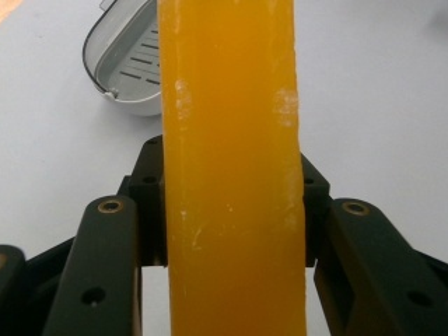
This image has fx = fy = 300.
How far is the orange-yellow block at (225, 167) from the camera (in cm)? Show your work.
True span ≈ 3.4 cm
Edges: (166, 170), (300, 165)
Apparent span = √((300 - 166)² + (170 - 165)²) = 134 px
Depth = focal length × true span / apparent span = 300 × 3.4 / 134 = 7.6 cm
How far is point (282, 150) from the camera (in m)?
0.076
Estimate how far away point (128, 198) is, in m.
0.081
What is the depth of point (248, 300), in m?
0.074
